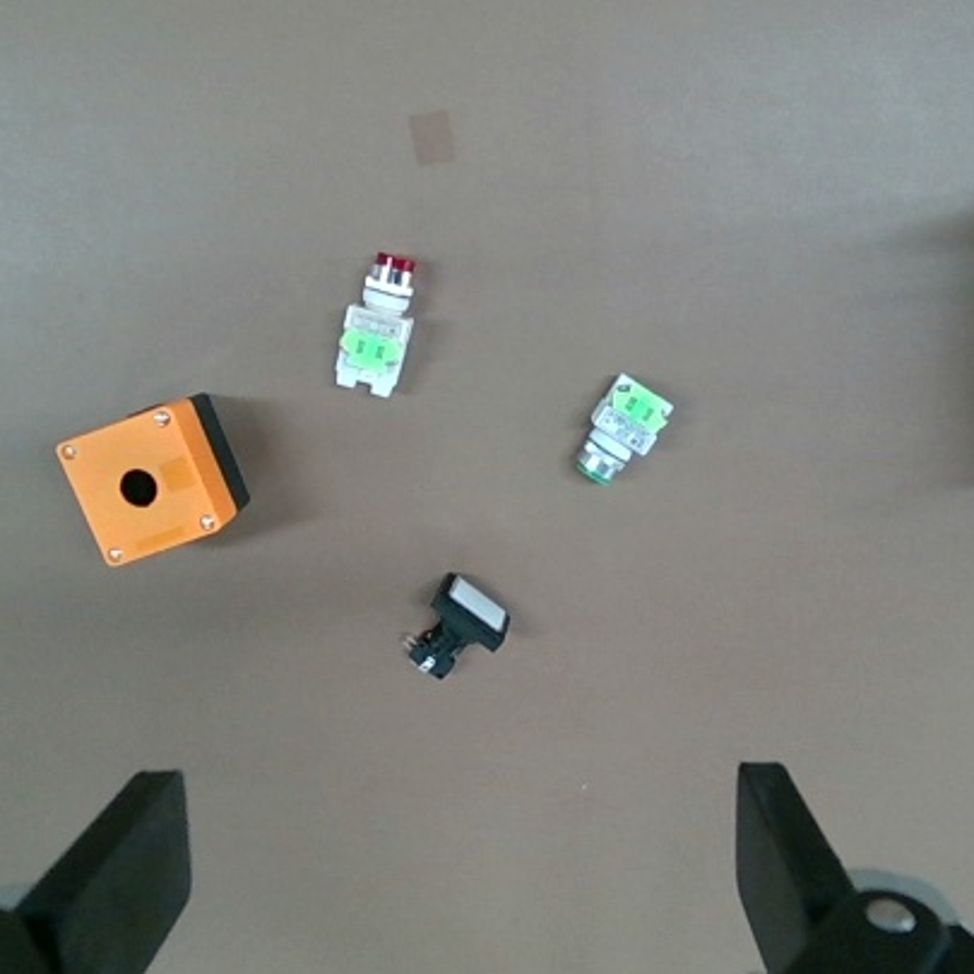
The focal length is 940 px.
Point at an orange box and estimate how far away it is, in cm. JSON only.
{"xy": [159, 484], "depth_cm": 52.8}
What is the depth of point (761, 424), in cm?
58.6
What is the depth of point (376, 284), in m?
0.54
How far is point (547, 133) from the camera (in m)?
0.55
